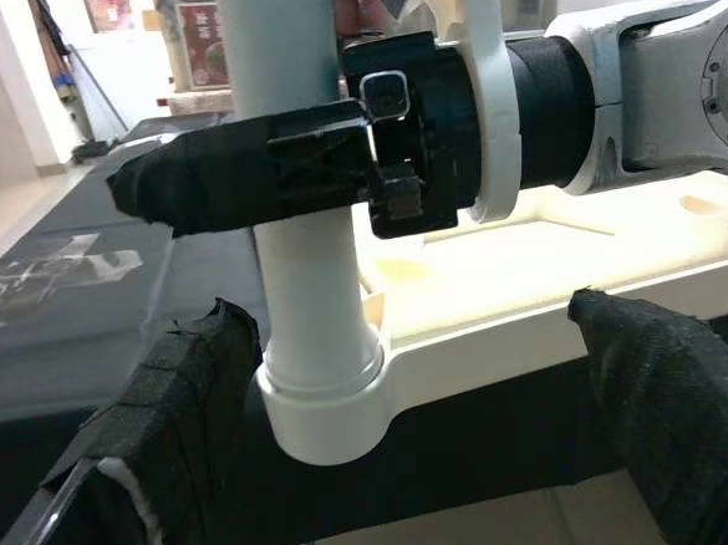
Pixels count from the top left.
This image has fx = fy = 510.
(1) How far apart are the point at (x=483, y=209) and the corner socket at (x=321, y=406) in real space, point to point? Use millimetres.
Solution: 108 mm
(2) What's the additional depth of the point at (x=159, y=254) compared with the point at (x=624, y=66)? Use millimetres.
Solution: 277 mm
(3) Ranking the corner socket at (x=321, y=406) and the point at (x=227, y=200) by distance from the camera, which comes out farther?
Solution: the corner socket at (x=321, y=406)
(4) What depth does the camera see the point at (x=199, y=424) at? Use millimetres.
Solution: 75 mm
